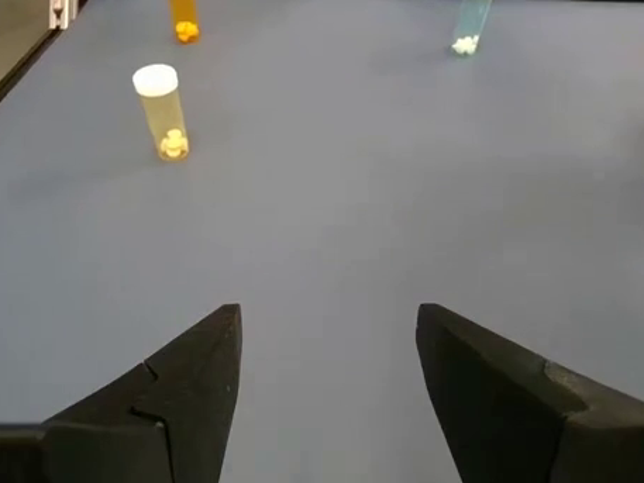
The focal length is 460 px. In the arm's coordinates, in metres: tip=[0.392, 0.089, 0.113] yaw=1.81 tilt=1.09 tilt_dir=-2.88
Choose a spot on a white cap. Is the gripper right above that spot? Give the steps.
White cap: at (154, 78)
Where the gripper would land: (329, 474)
Error right in the picture ≈ -0.104 m
Error up in the picture ≈ 0.213 m
Picture right, in the arm's axes = (cos(yaw), sin(yaw)) = (cos(1.81), sin(1.81)) = (-0.237, 0.972)
Picture up, in the arm's axes = (-sin(yaw), cos(yaw)) = (-0.972, -0.237)
Move = error right × picture right + error up × picture up = -0.104 × (-0.237, 0.972) + 0.213 × (-0.972, -0.237) = (-0.182, -0.152) m
Goal = tip + move = (0.392, 0.089) + (-0.182, -0.152) = (0.210, -0.063) m
Distance to move = √((-0.182)² + (-0.152)²) = 0.237 m
Lined up (within 0.02 m)? 0.237 ≥ 0.02, so no
